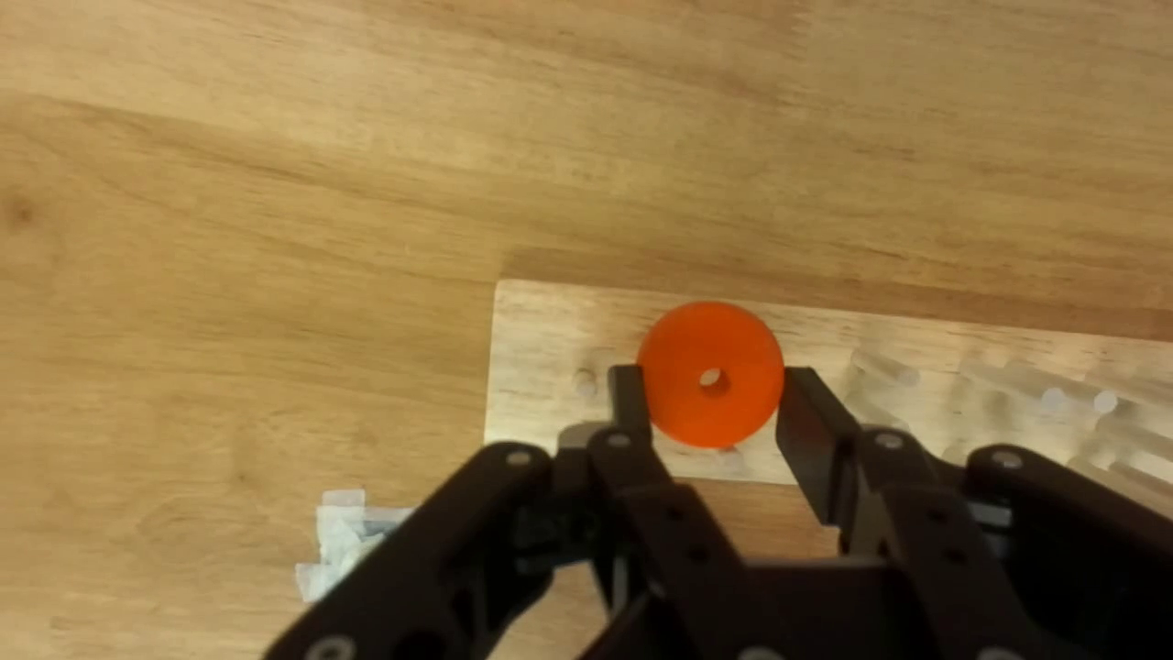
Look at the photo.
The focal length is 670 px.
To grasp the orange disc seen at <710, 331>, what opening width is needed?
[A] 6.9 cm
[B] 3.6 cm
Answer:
B
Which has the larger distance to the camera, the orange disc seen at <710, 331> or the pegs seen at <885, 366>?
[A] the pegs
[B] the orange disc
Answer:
A
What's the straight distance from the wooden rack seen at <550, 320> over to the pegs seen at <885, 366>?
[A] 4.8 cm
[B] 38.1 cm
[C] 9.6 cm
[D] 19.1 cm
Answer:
C
